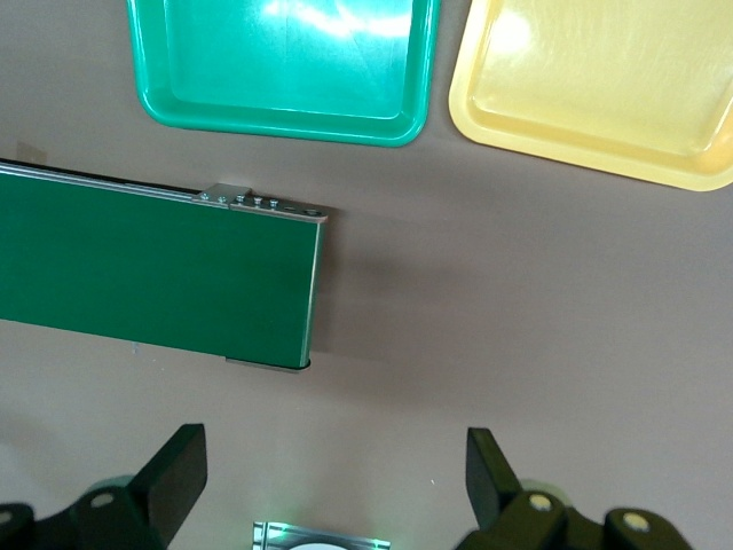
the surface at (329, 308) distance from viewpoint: 0.483 meters
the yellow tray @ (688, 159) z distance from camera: 0.392 meters
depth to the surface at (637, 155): 0.385 meters
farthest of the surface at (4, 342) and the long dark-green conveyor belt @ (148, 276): the surface at (4, 342)
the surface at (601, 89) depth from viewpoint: 0.378 meters
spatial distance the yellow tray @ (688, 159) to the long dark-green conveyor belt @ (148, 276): 0.498 meters
